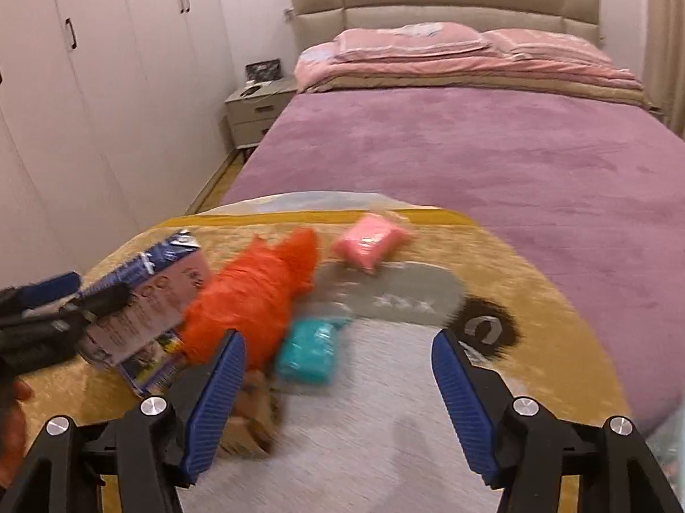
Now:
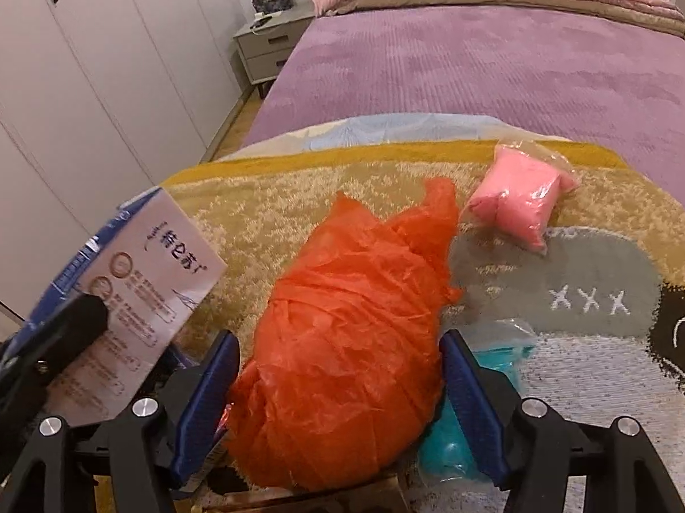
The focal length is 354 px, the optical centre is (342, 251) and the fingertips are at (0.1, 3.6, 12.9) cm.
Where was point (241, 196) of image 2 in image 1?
[209, 238]
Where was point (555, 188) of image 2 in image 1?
[389, 237]
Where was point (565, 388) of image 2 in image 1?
[373, 348]
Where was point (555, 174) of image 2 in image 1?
[390, 229]
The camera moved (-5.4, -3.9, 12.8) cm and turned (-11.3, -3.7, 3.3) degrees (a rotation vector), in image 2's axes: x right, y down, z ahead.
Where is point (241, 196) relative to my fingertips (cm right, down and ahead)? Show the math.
Match in image 1: (209, 238)
Lens distortion: too large to triangulate
Depth ~ 23.1 cm
Right of the camera ~ -6.9 cm
Down from the camera ~ -3.7 cm
From the fingertips = (right, down, depth) - fingertips = (-6.9, -3.7, 23.1) - (0.1, 3.6, 12.9) = (-7.0, -7.3, 10.2) cm
Is that point where the fingertips would close? no
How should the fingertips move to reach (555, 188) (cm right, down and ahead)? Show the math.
Match in image 1: (389, 237)
Lens distortion: too large to triangulate
Depth ~ 15.7 cm
Right of the camera ~ 11.0 cm
Down from the camera ~ -3.3 cm
From the fingertips = (right, down, depth) - fingertips = (11.0, -3.3, 15.7) - (0.1, 3.6, 12.9) = (10.9, -6.9, 2.8) cm
Is that point where the fingertips would close? no
